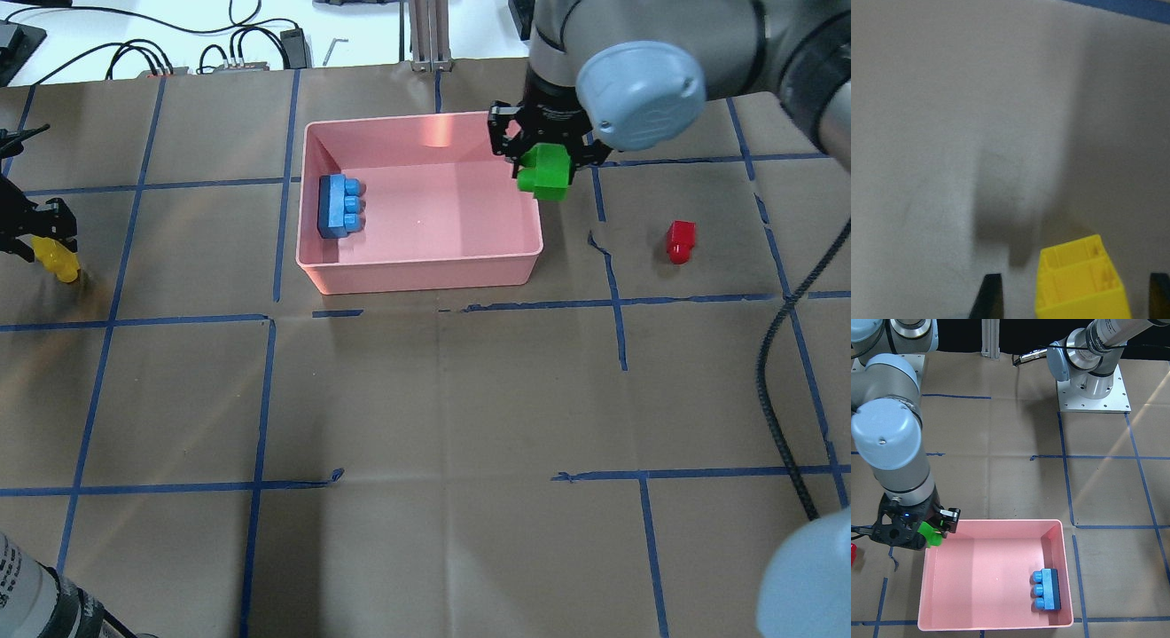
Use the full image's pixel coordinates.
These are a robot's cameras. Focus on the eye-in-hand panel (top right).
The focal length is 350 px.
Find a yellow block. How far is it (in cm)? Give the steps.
Location: (1083, 290)
Edges: (1035, 307), (1122, 285)
Span in the image = √((1122 − 1035)² + (307 − 285)²) = 90 px
Real span ≈ 3.2 cm
Distance from the camera = focal length × real span / span in the image = 350 × 3.2 / 90 = 12.4 cm
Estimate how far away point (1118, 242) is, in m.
0.181
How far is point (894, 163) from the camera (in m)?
0.179
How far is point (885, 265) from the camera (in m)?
0.183
